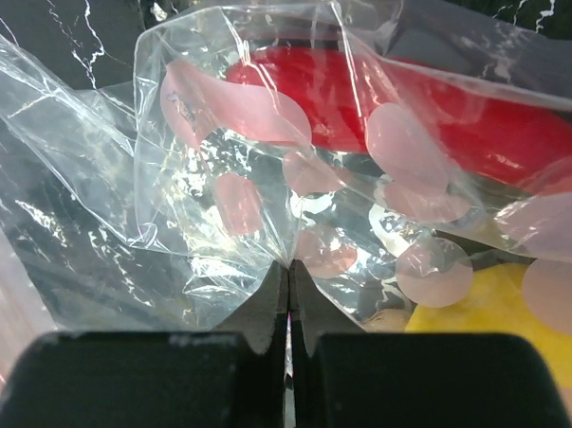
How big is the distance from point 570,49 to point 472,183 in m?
0.043

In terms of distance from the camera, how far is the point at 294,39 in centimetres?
12.1

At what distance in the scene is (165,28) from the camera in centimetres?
14.6

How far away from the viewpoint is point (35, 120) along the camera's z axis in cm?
21.8

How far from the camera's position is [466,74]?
0.105 meters

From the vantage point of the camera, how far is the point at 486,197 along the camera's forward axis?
0.360ft

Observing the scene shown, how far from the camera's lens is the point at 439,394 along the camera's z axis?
0.030m

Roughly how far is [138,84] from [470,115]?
0.137 meters

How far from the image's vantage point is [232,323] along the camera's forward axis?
0.084 metres

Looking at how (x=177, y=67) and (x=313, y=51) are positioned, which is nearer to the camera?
(x=313, y=51)

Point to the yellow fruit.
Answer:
(488, 311)

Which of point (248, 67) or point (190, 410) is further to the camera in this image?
point (248, 67)

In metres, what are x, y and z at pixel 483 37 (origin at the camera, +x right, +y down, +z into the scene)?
(0.057, -0.051, 0.105)

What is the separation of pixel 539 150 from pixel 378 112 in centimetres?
4.4

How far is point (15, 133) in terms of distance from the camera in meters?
0.232

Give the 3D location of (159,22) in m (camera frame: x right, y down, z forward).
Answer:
(-0.050, -0.076, 0.148)

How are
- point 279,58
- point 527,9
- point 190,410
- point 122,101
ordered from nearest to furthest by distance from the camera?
1. point 190,410
2. point 527,9
3. point 279,58
4. point 122,101

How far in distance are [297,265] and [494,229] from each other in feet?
0.218
